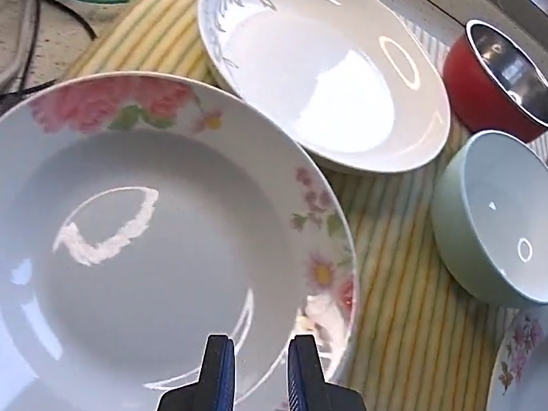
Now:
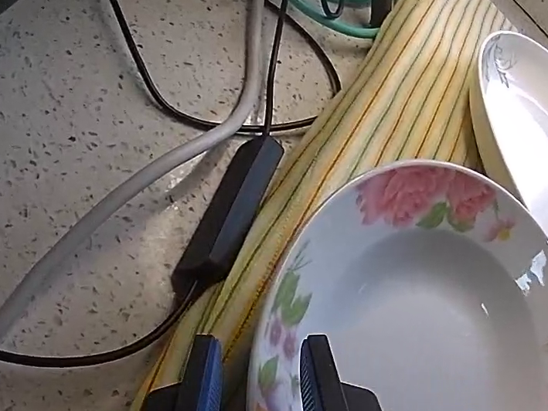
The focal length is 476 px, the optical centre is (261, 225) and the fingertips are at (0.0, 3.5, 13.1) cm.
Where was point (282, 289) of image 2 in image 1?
out of view
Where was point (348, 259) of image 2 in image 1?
[37, 162]
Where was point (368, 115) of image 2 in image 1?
[94, 58]
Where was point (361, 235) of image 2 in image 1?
[46, 142]
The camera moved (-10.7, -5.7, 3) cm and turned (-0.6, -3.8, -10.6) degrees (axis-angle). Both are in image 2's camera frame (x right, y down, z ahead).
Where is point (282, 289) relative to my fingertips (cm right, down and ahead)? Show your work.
In image 1: out of view, so can't triangulate
Depth ≈ 13.4 cm
Right of the camera = (x - centre x) * depth / focal length = (282 - 261) * 13.4 / 476 = 0.6 cm
Down from the camera = (y - centre y) * depth / focal length = (289 - 225) * 13.4 / 476 = 1.8 cm
Offset = (right, down, depth) - fingertips = (0.6, 1.8, 13.4) - (0.0, 3.5, 13.1) = (0.6, -1.7, 0.3) cm
Between the fingers? maybe
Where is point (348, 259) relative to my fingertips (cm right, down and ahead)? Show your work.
In image 1: (37, 162)
Lens distortion: too large to triangulate
Depth ≈ 16.3 cm
Right of the camera = (x - centre x) * depth / focal length = (348 - 261) * 16.3 / 476 = 3.0 cm
Down from the camera = (y - centre y) * depth / focal length = (259 - 225) * 16.3 / 476 = 1.2 cm
Offset = (right, down, depth) - fingertips = (3.0, 1.2, 16.3) - (0.0, 3.5, 13.1) = (3.0, -2.3, 3.2) cm
Between the fingers? no
